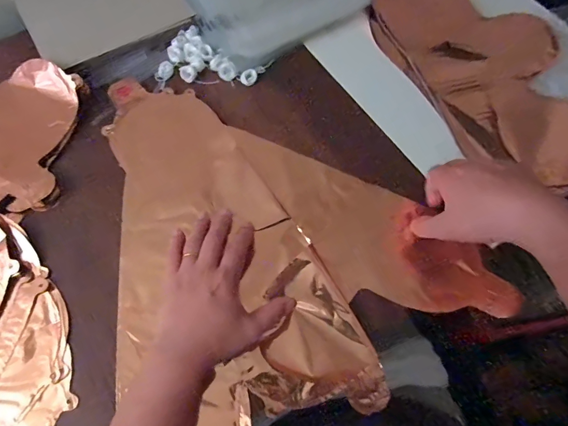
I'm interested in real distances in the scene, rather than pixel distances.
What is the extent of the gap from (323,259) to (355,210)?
0.244 ft

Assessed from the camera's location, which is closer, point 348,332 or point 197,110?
point 348,332

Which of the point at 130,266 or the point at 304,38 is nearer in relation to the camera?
the point at 130,266

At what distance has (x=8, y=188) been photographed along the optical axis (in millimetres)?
378

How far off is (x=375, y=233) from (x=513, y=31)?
0.36 m

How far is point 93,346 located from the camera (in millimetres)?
326

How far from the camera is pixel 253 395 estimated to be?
1.070ft

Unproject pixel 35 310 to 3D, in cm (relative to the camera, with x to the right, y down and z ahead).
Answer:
(-24.2, 9.5, 33.2)

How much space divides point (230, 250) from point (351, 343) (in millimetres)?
146

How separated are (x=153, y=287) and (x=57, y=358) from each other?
4.22 inches

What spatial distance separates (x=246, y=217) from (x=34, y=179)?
0.24 metres

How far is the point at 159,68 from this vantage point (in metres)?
0.47

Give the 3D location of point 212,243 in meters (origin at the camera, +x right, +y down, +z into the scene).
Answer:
(-0.072, 0.031, 0.361)

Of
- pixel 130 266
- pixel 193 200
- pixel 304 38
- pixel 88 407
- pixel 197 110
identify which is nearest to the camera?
pixel 88 407

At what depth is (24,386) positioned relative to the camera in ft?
0.99

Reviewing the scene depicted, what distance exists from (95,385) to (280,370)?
170mm

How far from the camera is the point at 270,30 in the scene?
526 mm

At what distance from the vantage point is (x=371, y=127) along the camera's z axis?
46.5 cm

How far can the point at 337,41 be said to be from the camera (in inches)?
20.86

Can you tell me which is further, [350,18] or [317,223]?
[350,18]

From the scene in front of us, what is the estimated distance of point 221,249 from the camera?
358 mm

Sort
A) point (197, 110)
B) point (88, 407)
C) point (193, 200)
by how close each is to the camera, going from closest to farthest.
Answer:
1. point (88, 407)
2. point (193, 200)
3. point (197, 110)

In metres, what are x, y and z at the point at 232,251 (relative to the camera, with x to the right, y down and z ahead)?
(-0.051, 0.038, 0.354)
